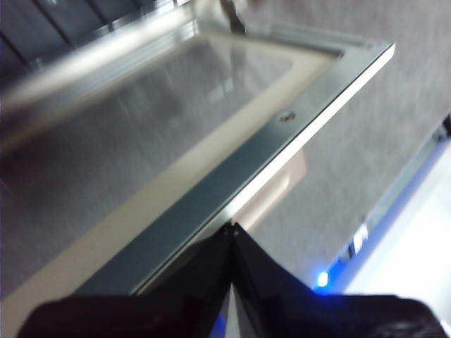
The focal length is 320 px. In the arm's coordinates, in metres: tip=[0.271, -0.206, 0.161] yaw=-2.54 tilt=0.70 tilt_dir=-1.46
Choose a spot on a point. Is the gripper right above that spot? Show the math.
Point: pixel (231, 228)
Spot straight below the gripper: (161, 247)
Offset right in the image: about -0.002 m
Offset up in the image: about 0.006 m
Image right, in the arm's axes = (cos(yaw), sin(yaw)) = (cos(-2.54), sin(-2.54)) = (-0.824, -0.566)
Image up, in the arm's axes = (-sin(yaw), cos(yaw)) = (0.566, -0.824)
Move = offset right * image right + offset up * image up = -0.002 * (-0.824, -0.566) + 0.006 * (0.566, -0.824) = (0.005, -0.004) m
New position = tip + move = (0.271, -0.206) + (0.005, -0.004) = (0.276, -0.210) m
Length of the move = sqrt(0.005^2 + (-0.004)^2) = 0.006 m
Lined up (within 0.02 m)? 0.006 < 0.02, so yes
